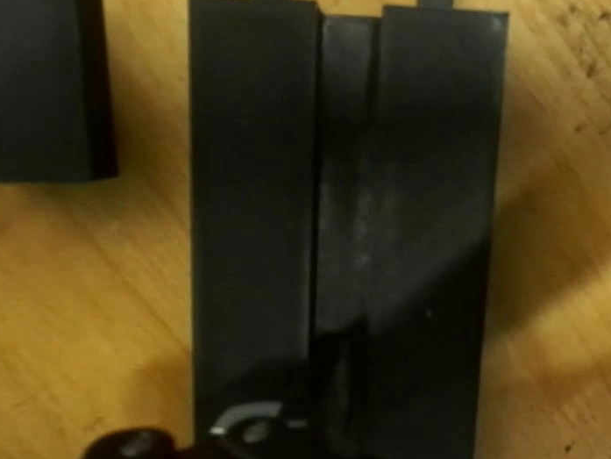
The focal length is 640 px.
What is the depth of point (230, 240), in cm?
14.3
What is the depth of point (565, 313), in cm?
15.6
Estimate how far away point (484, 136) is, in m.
0.140
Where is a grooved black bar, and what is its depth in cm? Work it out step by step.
Pixel: (252, 37)
Endpoints: (254, 0), (254, 371)
Size in the image = 371 - 0 = 371 px
Actual size ≈ 8.1 cm
Distance = focal length × actual size / size in the image = 640 × 8.1 / 371 = 14.0 cm
